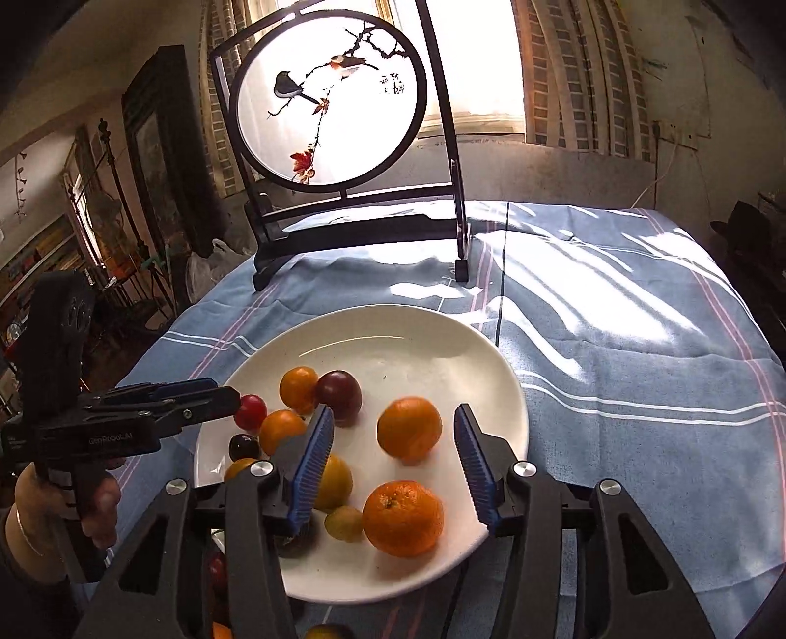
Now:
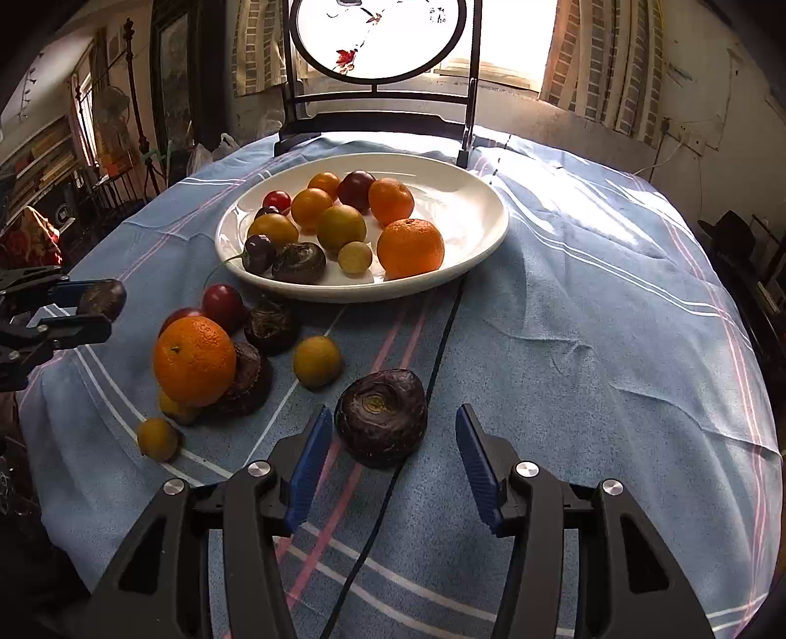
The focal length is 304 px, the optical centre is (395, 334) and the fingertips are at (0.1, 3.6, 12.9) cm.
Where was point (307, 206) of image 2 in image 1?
[277, 441]
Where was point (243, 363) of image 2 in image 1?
out of view
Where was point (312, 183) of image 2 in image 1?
[283, 386]
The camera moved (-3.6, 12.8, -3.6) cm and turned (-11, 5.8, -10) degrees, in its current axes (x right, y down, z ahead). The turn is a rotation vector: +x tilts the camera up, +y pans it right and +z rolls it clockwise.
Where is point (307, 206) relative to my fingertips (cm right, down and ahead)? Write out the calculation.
Match in image 1: (277, 441)
Lens distortion: too large to triangulate
Depth by eye ≈ 23.2 cm
Right of the camera ≈ -7.4 cm
Down from the camera ≈ -10.8 cm
From the fingertips = (right, down, depth) - fingertips = (-7.4, -10.8, 23.2) - (0.1, 3.6, 12.9) = (-7.5, -14.4, 10.3) cm
If I closed now, would that point be between the fingertips? no
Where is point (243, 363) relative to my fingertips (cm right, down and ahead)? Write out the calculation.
Match in image 1: out of view, so can't triangulate
Depth by eye ≈ 14.4 cm
Right of the camera ≈ -7.9 cm
Down from the camera ≈ 1.5 cm
From the fingertips = (right, down, depth) - fingertips = (-7.9, 1.5, 14.4) - (0.1, 3.6, 12.9) = (-8.0, -2.1, 1.5) cm
If I closed now, would that point be between the fingertips? no
